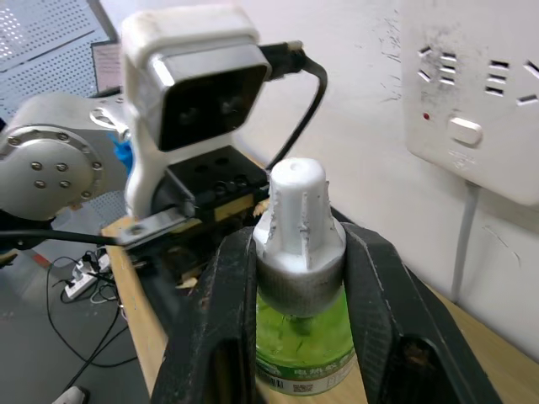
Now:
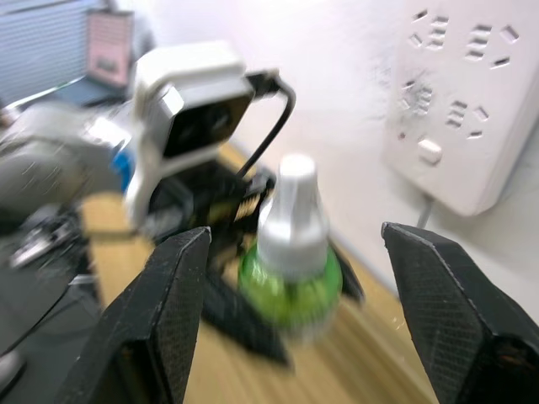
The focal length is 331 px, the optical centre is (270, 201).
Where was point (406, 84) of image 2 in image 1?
[420, 52]
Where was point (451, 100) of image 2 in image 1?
[485, 61]
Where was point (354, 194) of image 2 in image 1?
[382, 190]
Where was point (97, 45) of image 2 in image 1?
[103, 76]
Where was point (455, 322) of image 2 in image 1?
on the gripper
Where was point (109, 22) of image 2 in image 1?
[111, 52]
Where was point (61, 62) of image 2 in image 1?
hidden
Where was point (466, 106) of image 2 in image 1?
[508, 64]
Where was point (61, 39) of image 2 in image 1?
[74, 78]
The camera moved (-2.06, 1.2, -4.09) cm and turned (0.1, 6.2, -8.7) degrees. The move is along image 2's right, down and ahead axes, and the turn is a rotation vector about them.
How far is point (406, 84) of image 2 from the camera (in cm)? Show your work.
Match in image 1: (420, 52)
Lens distortion: small
Without the rotation = (420, 52) rotated by (-0.1, -6.2, 8.7) degrees = (398, 80)
Parallax in x = 398 - 406 = -8 px, too small to triangulate
Depth ≈ 23.6 cm
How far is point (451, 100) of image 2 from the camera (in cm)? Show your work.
Match in image 1: (485, 61)
Lens distortion: small
Without the rotation = (485, 61) rotated by (-0.1, -6.2, 8.7) degrees = (454, 100)
Parallax in x = 454 - 451 = 3 px, too small to triangulate
Depth ≈ 20.9 cm
